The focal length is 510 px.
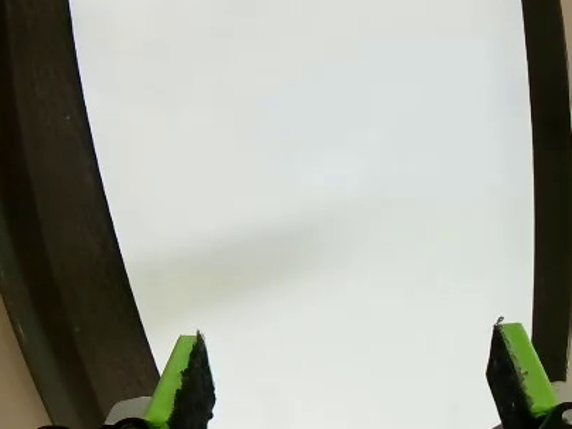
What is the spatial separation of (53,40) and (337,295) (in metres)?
0.171

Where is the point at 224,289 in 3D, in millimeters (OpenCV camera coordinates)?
(-27, 33, 222)

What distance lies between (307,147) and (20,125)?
0.123 metres

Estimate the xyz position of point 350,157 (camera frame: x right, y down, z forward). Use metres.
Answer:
(0.029, -0.026, 0.232)

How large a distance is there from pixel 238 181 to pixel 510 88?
0.161 meters

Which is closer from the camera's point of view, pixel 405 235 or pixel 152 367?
pixel 152 367

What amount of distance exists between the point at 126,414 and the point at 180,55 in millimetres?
139

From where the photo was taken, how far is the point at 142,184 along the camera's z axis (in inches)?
7.90

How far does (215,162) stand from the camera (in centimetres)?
21.0

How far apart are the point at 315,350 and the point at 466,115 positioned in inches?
5.63

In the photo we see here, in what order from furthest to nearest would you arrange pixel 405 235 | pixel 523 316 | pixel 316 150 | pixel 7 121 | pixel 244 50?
pixel 523 316 > pixel 405 235 > pixel 316 150 > pixel 244 50 > pixel 7 121

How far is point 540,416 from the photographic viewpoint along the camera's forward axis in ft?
0.310

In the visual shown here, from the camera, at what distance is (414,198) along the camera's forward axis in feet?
0.819

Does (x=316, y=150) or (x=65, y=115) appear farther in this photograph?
(x=316, y=150)

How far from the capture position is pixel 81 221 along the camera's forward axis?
0.199 m

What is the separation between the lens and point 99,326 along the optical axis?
0.209m

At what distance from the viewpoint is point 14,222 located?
187 millimetres

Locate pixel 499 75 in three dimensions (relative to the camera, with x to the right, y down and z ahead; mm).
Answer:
(116, -75, 255)

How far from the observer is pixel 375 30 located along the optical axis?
22.5 centimetres

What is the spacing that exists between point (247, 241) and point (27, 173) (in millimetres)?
97

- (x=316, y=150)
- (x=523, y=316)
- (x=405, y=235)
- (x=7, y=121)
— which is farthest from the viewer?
(x=523, y=316)

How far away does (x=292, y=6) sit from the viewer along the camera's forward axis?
208mm

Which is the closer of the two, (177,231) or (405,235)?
(177,231)
